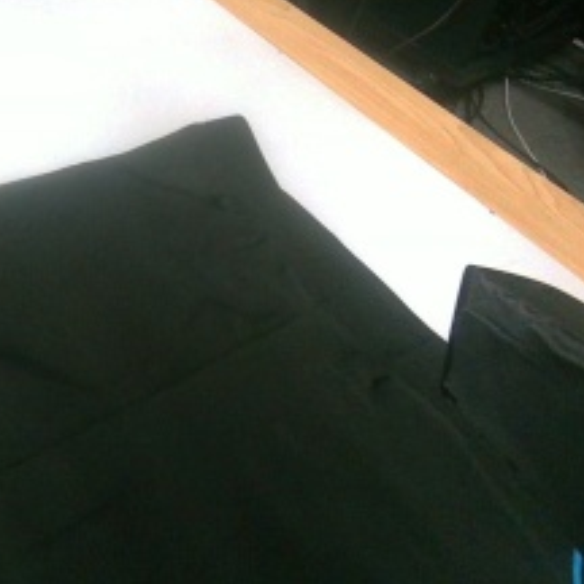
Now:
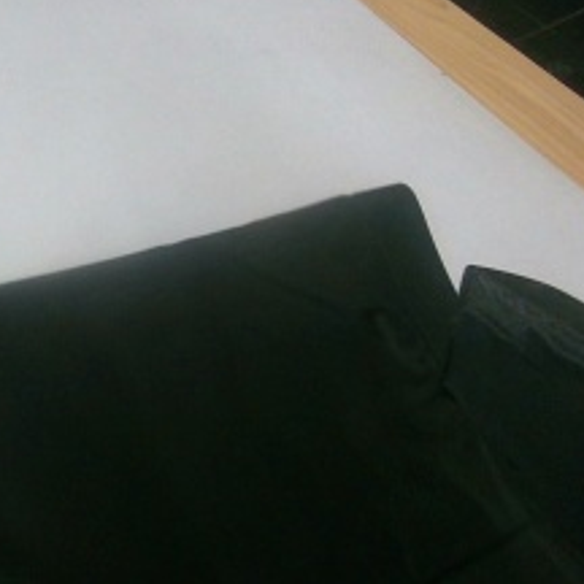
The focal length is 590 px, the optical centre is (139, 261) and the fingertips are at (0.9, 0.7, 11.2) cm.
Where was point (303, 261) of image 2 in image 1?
[170, 168]
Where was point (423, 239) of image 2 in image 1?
[253, 150]
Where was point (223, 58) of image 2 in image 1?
[110, 44]
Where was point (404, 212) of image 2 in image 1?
[241, 134]
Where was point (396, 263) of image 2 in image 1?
[235, 165]
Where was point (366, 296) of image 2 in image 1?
[215, 187]
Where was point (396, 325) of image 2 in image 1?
[235, 203]
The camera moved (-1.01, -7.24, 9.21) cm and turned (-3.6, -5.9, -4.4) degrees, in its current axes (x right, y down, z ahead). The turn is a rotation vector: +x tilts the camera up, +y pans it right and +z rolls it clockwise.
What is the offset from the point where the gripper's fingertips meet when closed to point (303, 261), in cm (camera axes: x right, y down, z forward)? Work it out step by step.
Same point in image 1: (170, 168)
Lens distortion: small
Without the rotation = (170, 168) rotated by (3.6, 5.9, 4.4) degrees = (241, 133)
Disparity in y = 133 - 261 = -128 px
Pixels from centre = 133 - 261 = -128 px
Depth = (focal length × move down - pixels from centre × move ahead) / disparity = (590 × (-7.24) - (-128) × 9.21) / (-128) = (-4271.6 - (-1178.88)) / (-128) = -3092.72 / (-128) = 24.2 cm
Right of the camera = (x - centre x) × depth / focal length = (303 - 139) × 24.2 / 590 = 6.7 cm
Down from the camera = (y - centre y) × depth / focal length = (261 - 261) × 24.2 / 590 = 0.0 cm
From the fingertips = (right, down, depth) - fingertips = (6.7, 0.0, 24.2) - (0.9, 0.7, 11.2) = (5.8, -0.7, 13.0) cm
Between the fingers? no
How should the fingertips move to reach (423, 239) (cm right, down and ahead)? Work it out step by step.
Same point in image 1: (253, 150)
Lens distortion: small
Without the rotation = (253, 150) rotated by (3.6, 5.9, 4.4) degrees = (330, 119)
Disparity in y = 119 - 239 = -120 px
Pixels from centre = 119 - 261 = -142 px
Depth = (focal length × move down - pixels from centre × move ahead) / disparity = (590 × (-7.24) - (-142) × 9.21) / (-120) = (-4271.6 - (-1307.82)) / (-120) = -2963.78 / (-120) = 24.7 cm
Right of the camera = (x - centre x) × depth / focal length = (423 - 139) × 24.7 / 590 = 11.9 cm
Down from the camera = (y - centre y) × depth / focal length = (239 - 261) × 24.7 / 590 = -0.9 cm
From the fingertips = (right, down, depth) - fingertips = (11.9, -0.9, 24.7) - (0.9, 0.7, 11.2) = (11.0, -1.6, 13.5) cm
Between the fingers? no
